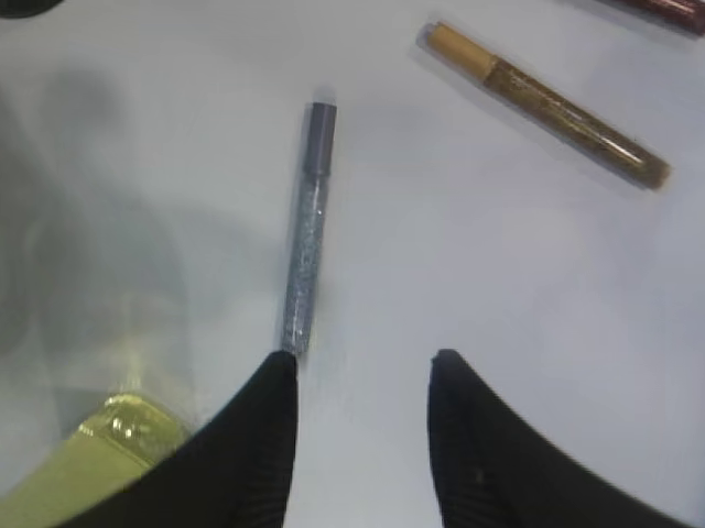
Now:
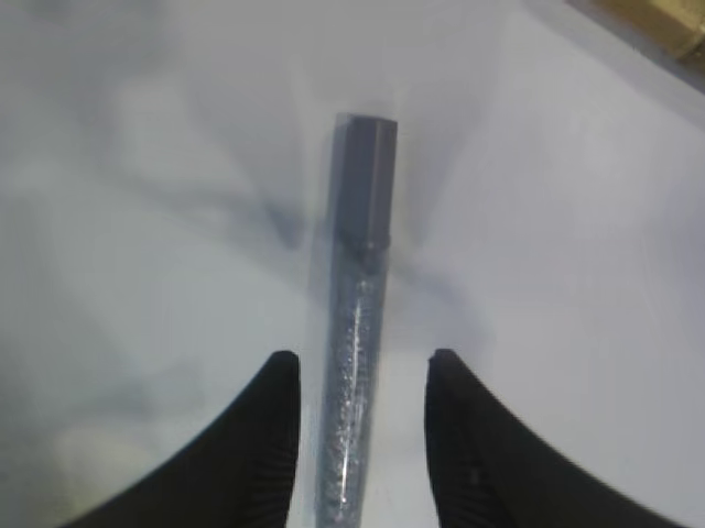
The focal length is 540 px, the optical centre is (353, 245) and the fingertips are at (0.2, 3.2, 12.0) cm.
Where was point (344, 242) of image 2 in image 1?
[305, 172]
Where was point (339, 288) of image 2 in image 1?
[301, 197]
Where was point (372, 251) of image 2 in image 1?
[321, 175]
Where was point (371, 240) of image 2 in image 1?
[320, 169]
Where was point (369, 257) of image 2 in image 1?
[319, 179]
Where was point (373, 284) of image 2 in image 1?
[320, 192]
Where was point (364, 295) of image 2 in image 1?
[314, 198]
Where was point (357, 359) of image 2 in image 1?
[309, 236]
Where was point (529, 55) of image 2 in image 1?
[410, 74]
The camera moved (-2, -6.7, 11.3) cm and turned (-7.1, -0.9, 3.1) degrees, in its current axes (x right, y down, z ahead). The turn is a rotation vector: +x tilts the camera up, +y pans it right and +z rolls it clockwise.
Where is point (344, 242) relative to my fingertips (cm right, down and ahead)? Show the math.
Match in image 1: (305, 172)
Lens distortion: small
Without the rotation = (305, 172) rotated by (7.1, 0.9, -3.1) degrees = (307, 105)
Shift in y = 105 - 242 = -137 px
Pixels from centre = 105 - 245 = -140 px
Depth = (focal length · move down - pixels from centre · move ahead) / shift = (540 · (-6.7) - (-140) · 11.3) / (-137) = (-3618 - (-1582)) / (-137) = -2036 / (-137) = 14.9 cm
Right of the camera = (x - centre x) · depth / focal length = (344 - 353) · 14.9 / 540 = -0.2 cm
Down from the camera = (y - centre y) · depth / focal length = (242 - 245) · 14.9 / 540 = -0.1 cm
From the fingertips = (right, down, depth) - fingertips = (-0.2, -0.1, 14.9) - (0.2, 3.2, 12.0) = (-0.4, -3.3, 2.9) cm
Between the fingers? no
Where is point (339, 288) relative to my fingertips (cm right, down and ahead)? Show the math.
Match in image 1: (301, 197)
Lens distortion: small
Without the rotation = (301, 197) rotated by (7.1, 0.9, -3.1) degrees = (304, 131)
Shift in y = 131 - 288 = -157 px
Pixels from centre = 131 - 245 = -114 px
Depth = (focal length · move down - pixels from centre · move ahead) / shift = (540 · (-6.7) - (-114) · 11.3) / (-157) = (-3618 - (-1288.2)) / (-157) = -2329.8 / (-157) = 14.8 cm
Right of the camera = (x - centre x) · depth / focal length = (339 - 353) · 14.8 / 540 = -0.4 cm
Down from the camera = (y - centre y) · depth / focal length = (288 - 245) · 14.8 / 540 = 1.2 cm
From the fingertips = (right, down, depth) - fingertips = (-0.4, 1.2, 14.8) - (0.2, 3.2, 12.0) = (-0.6, -2.0, 2.8) cm
Between the fingers? no
